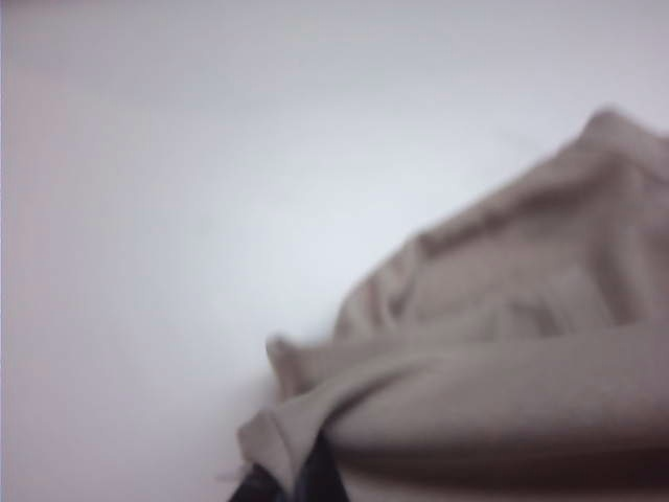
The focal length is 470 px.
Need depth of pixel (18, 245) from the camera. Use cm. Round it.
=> 21cm.
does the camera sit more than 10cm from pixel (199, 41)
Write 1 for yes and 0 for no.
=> 1
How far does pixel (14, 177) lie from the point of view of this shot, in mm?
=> 220mm.
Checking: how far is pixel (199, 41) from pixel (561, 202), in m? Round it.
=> 0.20m.
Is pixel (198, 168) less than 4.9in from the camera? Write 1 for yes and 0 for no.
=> 0
